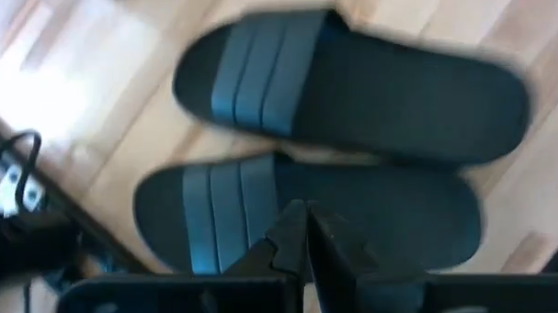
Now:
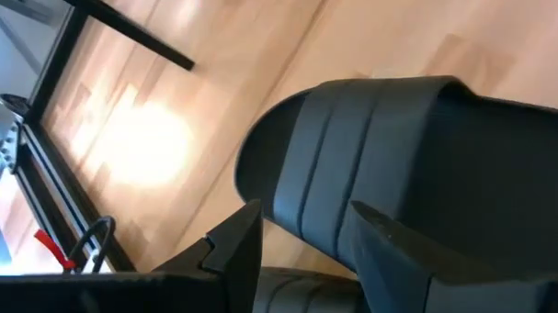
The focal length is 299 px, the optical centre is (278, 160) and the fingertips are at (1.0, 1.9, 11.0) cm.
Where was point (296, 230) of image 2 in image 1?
[230, 117]
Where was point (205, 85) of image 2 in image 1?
[134, 15]
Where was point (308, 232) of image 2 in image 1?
[240, 115]
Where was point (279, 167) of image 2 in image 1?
[213, 79]
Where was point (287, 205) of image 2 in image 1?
[223, 99]
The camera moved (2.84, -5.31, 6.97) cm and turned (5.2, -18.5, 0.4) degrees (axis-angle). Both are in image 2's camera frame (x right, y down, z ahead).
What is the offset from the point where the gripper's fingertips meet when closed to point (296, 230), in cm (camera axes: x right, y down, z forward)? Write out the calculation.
Same point in image 1: (230, 117)
Lens distortion: small
Corrected for the turn = (230, 117) rotated by (-5.2, 18.5, -0.4) degrees = (327, 145)
Parallax in y = 145 - 230 = -85 px
Pixels from centre = 145 - 160 = -15 px
Depth = (focal length * move down - pixels from centre * move ahead) / parallax = (299 * (-5.31) - (-15) * 6.97) / (-85) = (-1587.69 - (-104.55)) / (-85) = -1483.14 / (-85) = 17.4 cm
Right of the camera = (x - centre x) * depth / focal length = (296 - 278) * 17.4 / 299 = 1.0 cm
Down from the camera = (y - centre y) * depth / focal length = (230 - 160) * 17.4 / 299 = 4.1 cm
From the fingertips = (right, down, depth) - fingertips = (1.0, 4.1, 17.4) - (1.0, 1.9, 11.0) = (0.0, 2.2, 6.4) cm
Between the fingers? no
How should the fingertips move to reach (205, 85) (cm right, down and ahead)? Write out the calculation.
Same point in image 1: (134, 15)
Lens distortion: small
Corrected for the turn = (134, 15) rotated by (-5.2, 18.5, -0.4) degrees = (242, 59)
Parallax in x = 242 - 205 = 37 px
Pixels from centre = 242 - 278 = -36 px
Depth = (focal length * move right - pixels from centre * move ahead) / parallax = (299 * 2.84 - (-36) * 6.97) / 37 = (849.16 - (-250.92)) / 37 = 1100.08 / 37 = 29.7 cm
Right of the camera = (x - centre x) * depth / focal length = (205 - 278) * 29.7 / 299 = -7.3 cm
Down from the camera = (y - centre y) * depth / focal length = (85 - 160) * 29.7 / 299 = -7.4 cm
From the fingertips = (right, down, depth) - fingertips = (-7.3, -7.4, 29.7) - (1.0, 1.9, 11.0) = (-8.3, -9.3, 18.7) cm
Between the fingers? no
